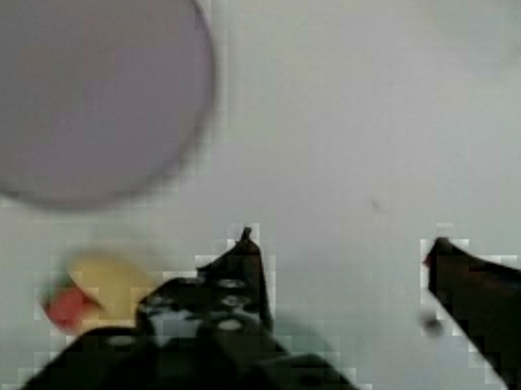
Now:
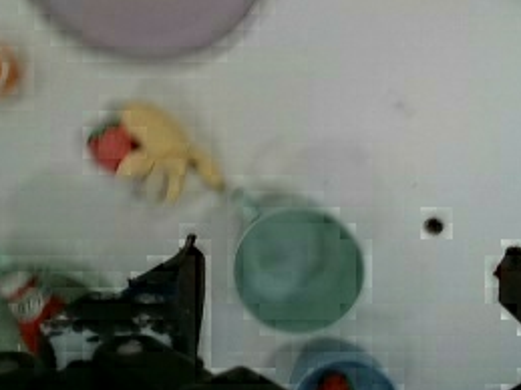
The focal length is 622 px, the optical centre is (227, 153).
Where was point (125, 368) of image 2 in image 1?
on the gripper
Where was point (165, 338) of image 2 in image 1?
on the gripper
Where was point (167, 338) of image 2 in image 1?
on the gripper
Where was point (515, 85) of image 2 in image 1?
out of view
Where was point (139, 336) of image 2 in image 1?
on the gripper
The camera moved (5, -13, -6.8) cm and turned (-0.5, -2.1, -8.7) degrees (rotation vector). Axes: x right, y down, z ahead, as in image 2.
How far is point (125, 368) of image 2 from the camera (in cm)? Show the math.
Match in image 1: it moves with the camera, so can't triangulate
Depth ≈ 9.7 cm
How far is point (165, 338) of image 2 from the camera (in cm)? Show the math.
Match in image 1: it moves with the camera, so can't triangulate
Depth ≈ 11.1 cm
